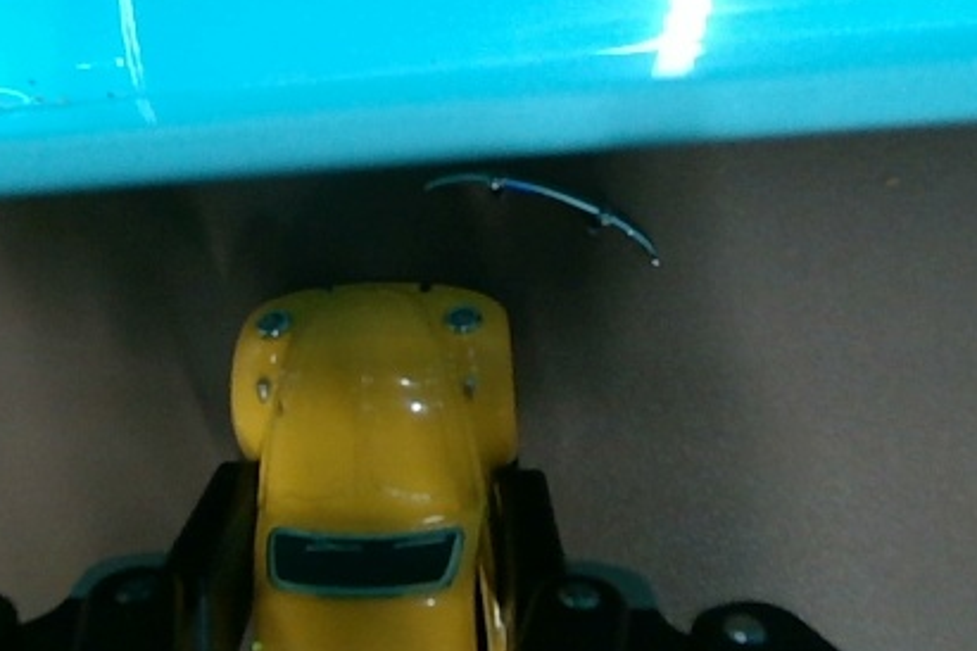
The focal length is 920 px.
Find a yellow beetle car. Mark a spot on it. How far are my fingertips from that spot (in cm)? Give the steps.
Where the fingertips would meet: at (379, 553), depth: about 16.4 cm
Yellow beetle car: at (369, 390), depth: about 14.6 cm
Ahead = object depth - fingertip depth = 14.6 - 16.4 = -1.8 cm
Right of the fingertips: about 0.0 cm
Down from the fingertips: about -3.3 cm
Total distance = sqrt(ahead^2 + right^2 + down^2) = sqrt((-1.8)^2 + 0.0^2 + (-3.3)^2) = 3.8 cm
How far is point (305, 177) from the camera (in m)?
0.174
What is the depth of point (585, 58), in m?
0.166
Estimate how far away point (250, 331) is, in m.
0.156
